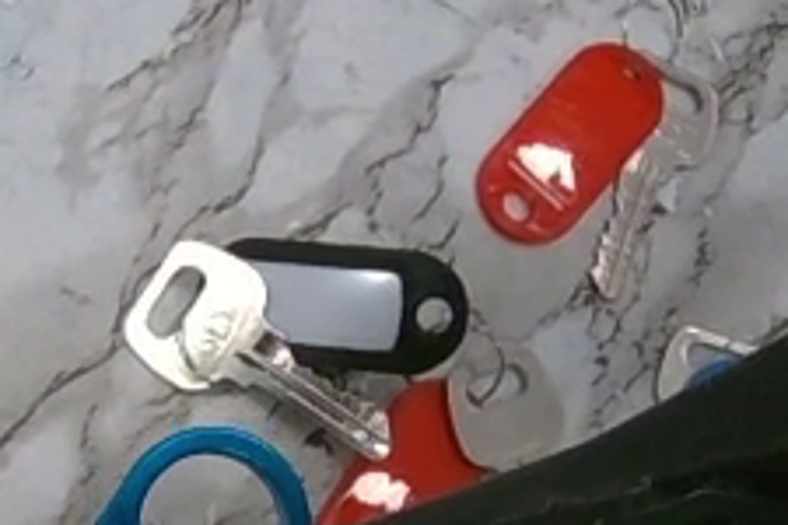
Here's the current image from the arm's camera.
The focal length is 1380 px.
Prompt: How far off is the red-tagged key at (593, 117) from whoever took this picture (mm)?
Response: 273

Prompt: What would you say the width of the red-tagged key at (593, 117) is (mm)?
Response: 22

